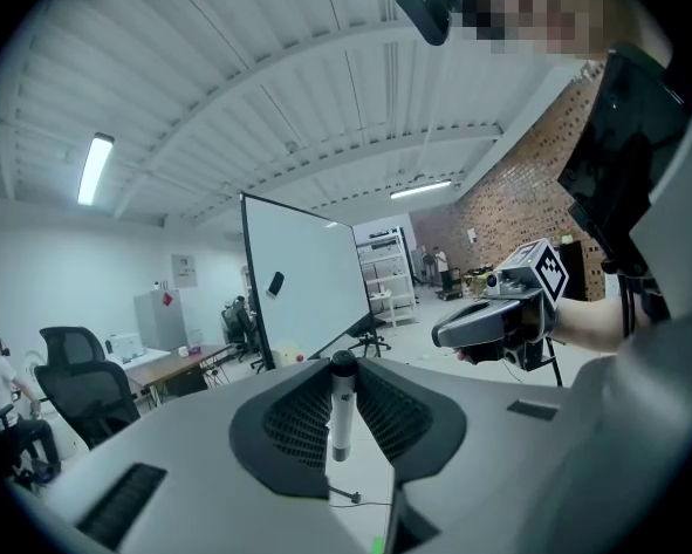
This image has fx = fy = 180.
- Could you estimate how far the surface at (247,254) is from the camera?
- roughly 0.72 meters
- Camera-to-surface at (294,350) range?
- roughly 0.73 meters
- Can you tell how far the surface at (493,376) is from the camera?
- roughly 1.29 meters
- Which sits closer to the camera, the surface at (187,281) or the surface at (390,116), in this frame?
- the surface at (390,116)
